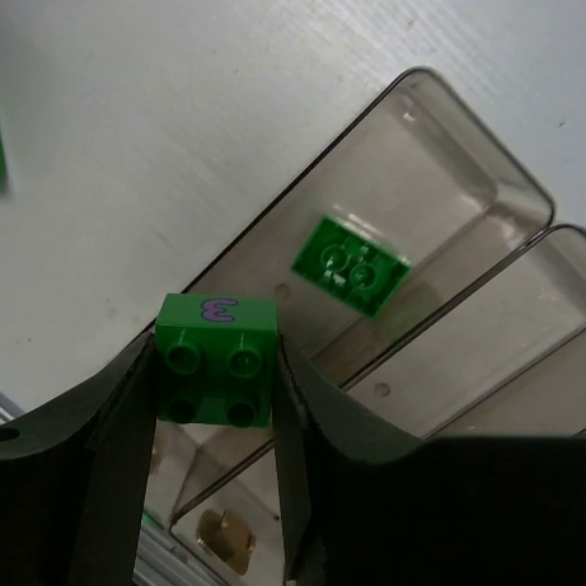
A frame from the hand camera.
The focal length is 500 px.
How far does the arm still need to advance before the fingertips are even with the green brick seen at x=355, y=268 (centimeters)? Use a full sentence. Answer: For the fingertips to be even with the green brick seen at x=355, y=268, the arm must advance 7.3 cm.
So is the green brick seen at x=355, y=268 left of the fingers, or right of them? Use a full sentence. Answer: To bring the tool in line with the green brick seen at x=355, y=268, nudge it right.
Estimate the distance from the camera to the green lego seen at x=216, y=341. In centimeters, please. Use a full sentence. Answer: Seen from the camera, the green lego seen at x=216, y=341 lies at a depth of 12.2 cm.
